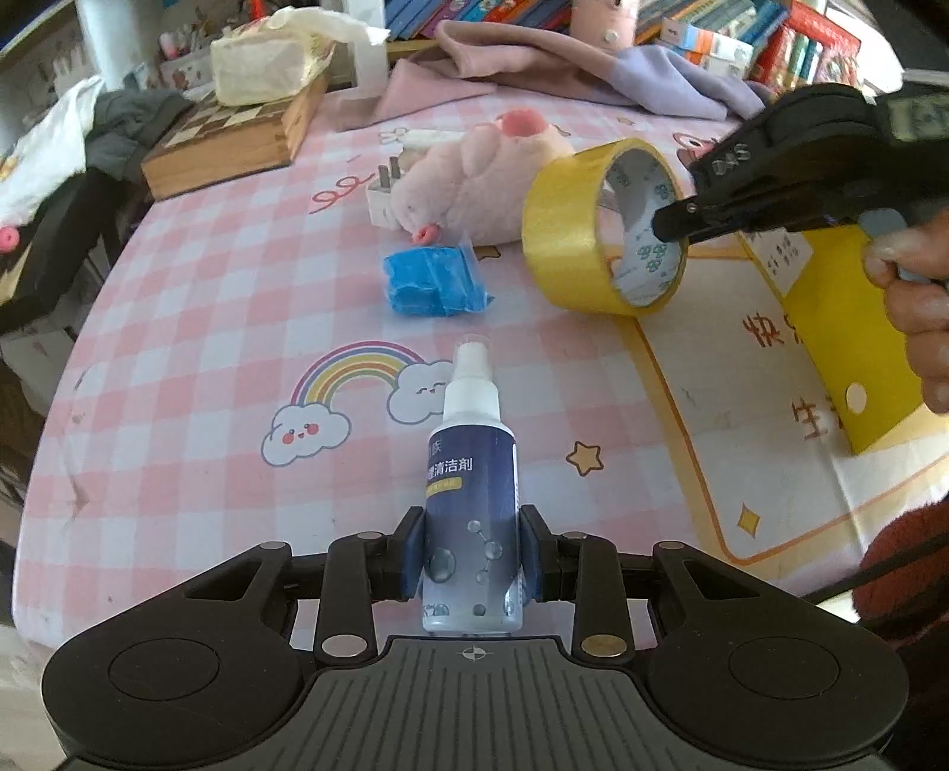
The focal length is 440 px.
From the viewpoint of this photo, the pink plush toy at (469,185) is 21.0 centimetres away.
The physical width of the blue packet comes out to 4.7 centimetres.
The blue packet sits 21.3 centimetres from the camera.
